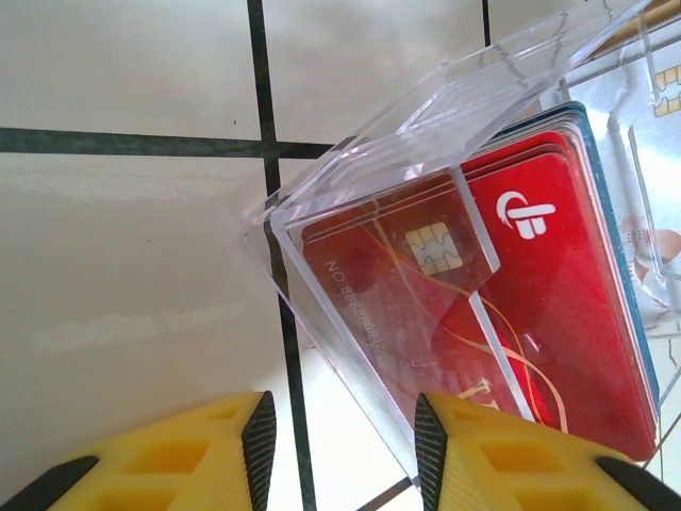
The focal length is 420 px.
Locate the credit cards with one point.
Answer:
(532,298)

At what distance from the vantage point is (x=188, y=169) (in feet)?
0.286

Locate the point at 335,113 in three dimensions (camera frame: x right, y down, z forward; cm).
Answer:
(-0.1, -3.8, 11.2)

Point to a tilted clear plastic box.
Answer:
[447, 106]

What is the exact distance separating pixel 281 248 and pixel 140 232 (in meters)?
0.032

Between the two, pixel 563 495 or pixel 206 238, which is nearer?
pixel 563 495

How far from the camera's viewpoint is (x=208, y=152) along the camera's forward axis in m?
0.090

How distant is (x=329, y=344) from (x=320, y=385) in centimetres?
1.1

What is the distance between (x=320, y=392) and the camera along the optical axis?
0.109 metres

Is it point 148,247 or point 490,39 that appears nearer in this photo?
point 148,247

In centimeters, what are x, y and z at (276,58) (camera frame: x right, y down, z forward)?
(-1.5, -4.8, 10.0)

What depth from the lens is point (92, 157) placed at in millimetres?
76

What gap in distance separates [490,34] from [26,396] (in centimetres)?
17.9

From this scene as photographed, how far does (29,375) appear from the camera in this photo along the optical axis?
0.070m

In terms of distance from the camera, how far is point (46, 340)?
0.072 m

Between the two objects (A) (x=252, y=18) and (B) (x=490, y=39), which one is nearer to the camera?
(A) (x=252, y=18)

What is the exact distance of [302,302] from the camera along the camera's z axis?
0.105 metres

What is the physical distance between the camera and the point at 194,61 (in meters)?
0.088
